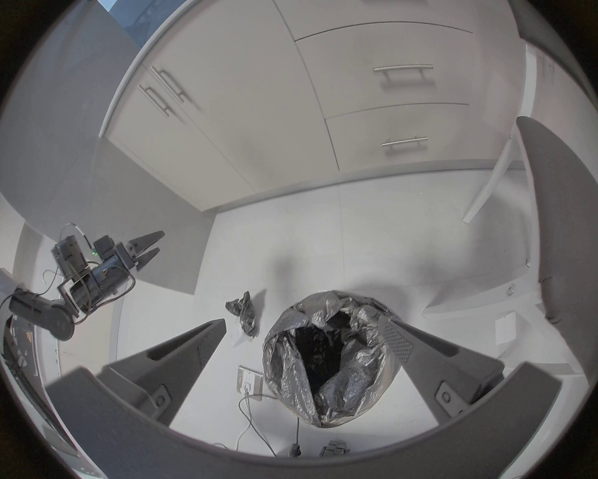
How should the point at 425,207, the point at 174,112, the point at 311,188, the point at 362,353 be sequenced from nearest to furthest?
the point at 362,353 < the point at 174,112 < the point at 425,207 < the point at 311,188

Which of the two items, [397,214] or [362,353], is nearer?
[362,353]

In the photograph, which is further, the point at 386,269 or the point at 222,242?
the point at 222,242

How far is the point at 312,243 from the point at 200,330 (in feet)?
1.879

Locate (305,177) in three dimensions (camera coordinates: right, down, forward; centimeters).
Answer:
(2.7, -24.6, 61.4)

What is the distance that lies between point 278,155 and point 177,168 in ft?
1.496

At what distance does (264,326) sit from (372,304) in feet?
1.449

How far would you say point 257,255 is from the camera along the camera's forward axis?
707 millimetres

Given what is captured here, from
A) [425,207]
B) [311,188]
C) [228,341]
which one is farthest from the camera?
[311,188]

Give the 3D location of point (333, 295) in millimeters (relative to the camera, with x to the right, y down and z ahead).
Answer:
(59, 95, 266)

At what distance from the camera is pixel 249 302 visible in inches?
21.64

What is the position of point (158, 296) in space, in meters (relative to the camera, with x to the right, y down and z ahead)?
(-0.995, 0.404, 0.886)

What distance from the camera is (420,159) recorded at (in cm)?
45.6

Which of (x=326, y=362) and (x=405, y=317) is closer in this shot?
(x=326, y=362)

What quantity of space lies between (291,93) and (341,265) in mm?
544

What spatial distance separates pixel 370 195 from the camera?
61.6 cm

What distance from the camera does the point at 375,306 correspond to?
261mm

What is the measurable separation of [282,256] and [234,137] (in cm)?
47.3

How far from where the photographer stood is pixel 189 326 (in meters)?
0.684

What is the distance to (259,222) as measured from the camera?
792mm

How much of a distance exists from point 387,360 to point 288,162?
61.6cm

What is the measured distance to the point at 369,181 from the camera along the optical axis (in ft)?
2.120

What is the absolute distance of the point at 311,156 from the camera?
522 millimetres
